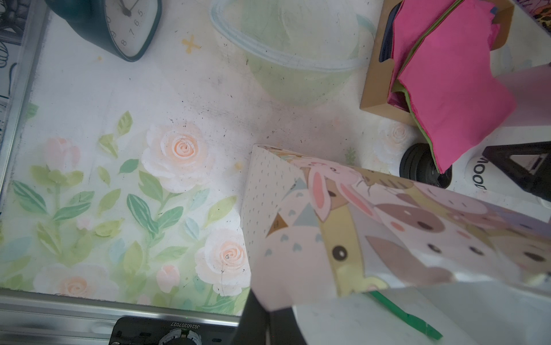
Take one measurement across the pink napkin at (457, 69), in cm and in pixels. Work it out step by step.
Real size ≈ 20.0 cm
Edges: (438, 25), (487, 135)
Size in the image = √((487 − 438)² + (135 − 25)²) = 120 px
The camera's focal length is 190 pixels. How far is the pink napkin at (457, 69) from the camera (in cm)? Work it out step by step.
Distance from the camera = focal length × real size / size in the image = 190 × 20.0 / 120 = 31.7 cm
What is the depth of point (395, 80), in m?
0.283
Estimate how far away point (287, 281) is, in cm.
7.4
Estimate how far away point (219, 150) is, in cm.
28.9
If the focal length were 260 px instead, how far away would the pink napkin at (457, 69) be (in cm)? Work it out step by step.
Distance from the camera = focal length × real size / size in the image = 260 × 20.0 / 120 = 43.3 cm
